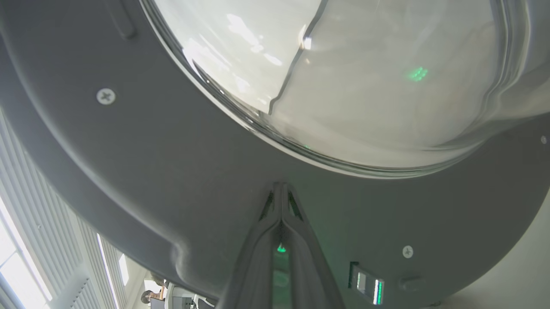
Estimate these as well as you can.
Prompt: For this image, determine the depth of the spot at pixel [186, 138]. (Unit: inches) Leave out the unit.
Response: 4

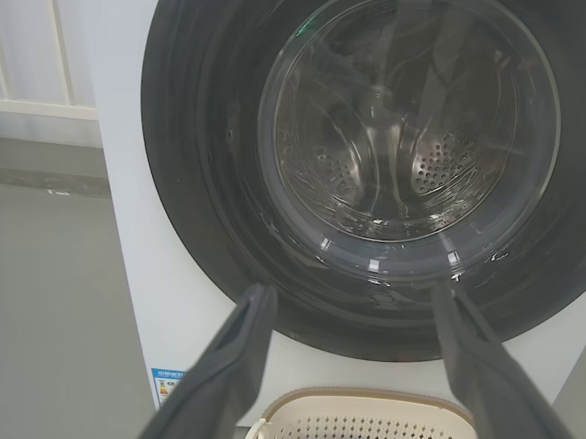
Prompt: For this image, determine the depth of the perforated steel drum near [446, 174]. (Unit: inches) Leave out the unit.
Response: 16

